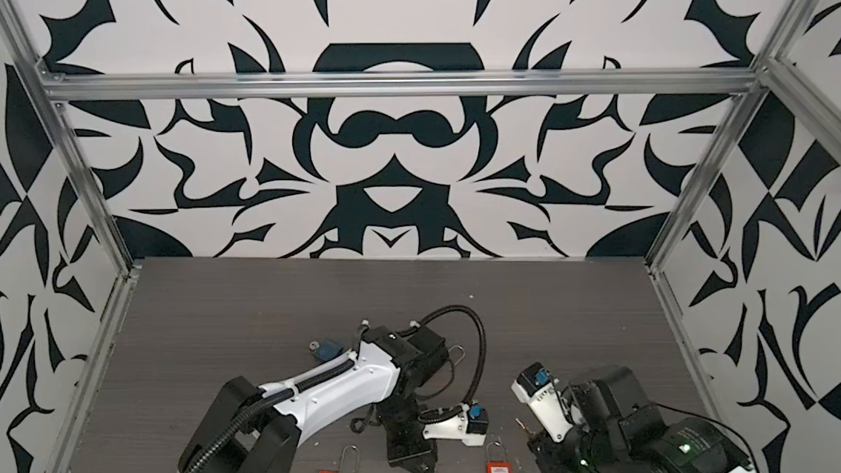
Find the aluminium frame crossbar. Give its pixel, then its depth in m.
(49, 86), 0.951 m
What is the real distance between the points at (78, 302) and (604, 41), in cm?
108.0
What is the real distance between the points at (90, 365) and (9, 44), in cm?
58.1
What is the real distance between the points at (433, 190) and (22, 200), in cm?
74.9
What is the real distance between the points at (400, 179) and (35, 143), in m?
0.675
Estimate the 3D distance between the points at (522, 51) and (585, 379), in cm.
61.7
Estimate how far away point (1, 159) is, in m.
0.878
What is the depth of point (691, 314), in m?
1.199
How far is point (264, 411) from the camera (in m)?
0.555
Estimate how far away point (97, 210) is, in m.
1.147
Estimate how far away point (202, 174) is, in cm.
112.9
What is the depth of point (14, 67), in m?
0.917
